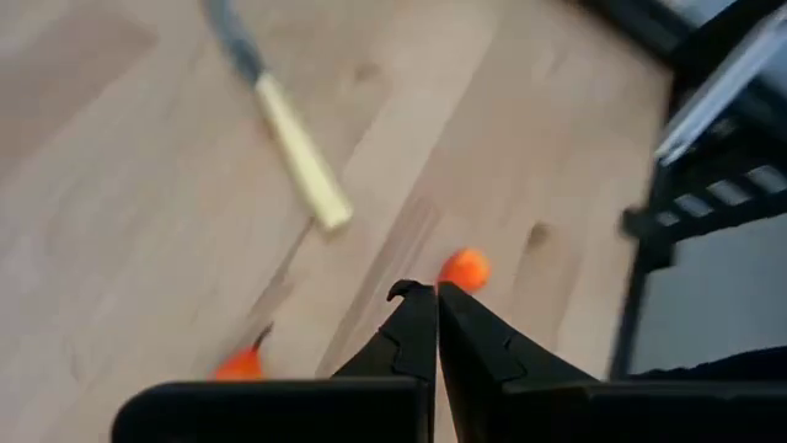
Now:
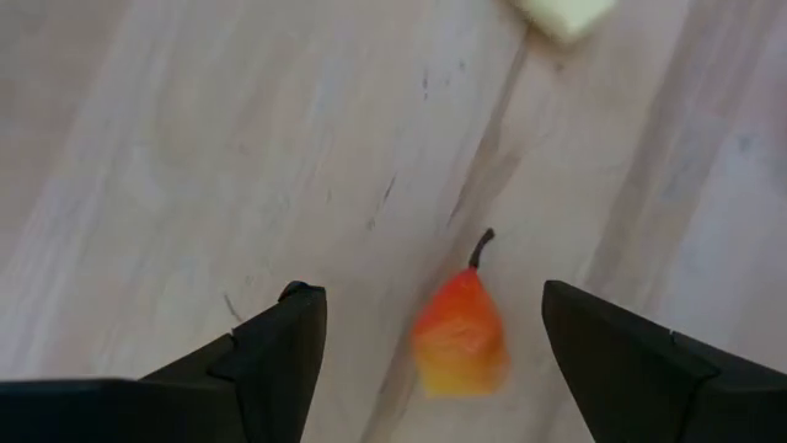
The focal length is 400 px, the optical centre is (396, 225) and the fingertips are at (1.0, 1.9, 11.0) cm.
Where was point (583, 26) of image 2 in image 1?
[335, 223]
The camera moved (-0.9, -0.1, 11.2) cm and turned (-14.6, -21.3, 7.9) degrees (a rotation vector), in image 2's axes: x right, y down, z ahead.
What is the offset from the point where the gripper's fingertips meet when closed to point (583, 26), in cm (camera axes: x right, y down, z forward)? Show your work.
Match in image 1: (335, 223)
Lens distortion: small
Without the rotation = (335, 223) rotated by (14.6, 21.3, -7.9) degrees = (479, 115)
Parallax in x = 479 - 583 = -104 px
Pixels from centre = 479 - 396 = 83 px
Depth = (focal length · move right - pixels from centre · move ahead) / parallax = (400 · (-0.9) - 83 · 11.2) / (-104) = (-360 - 929.6) / (-104) = -1289.6 / (-104) = 12.4 cm
Right of the camera ≈ 5.9 cm
Down from the camera ≈ -6.3 cm
From the fingertips = (right, down, depth) - fingertips = (5.9, -6.3, 12.4) - (1.0, 1.9, 11.0) = (4.9, -8.2, 1.4) cm
Between the fingers? no
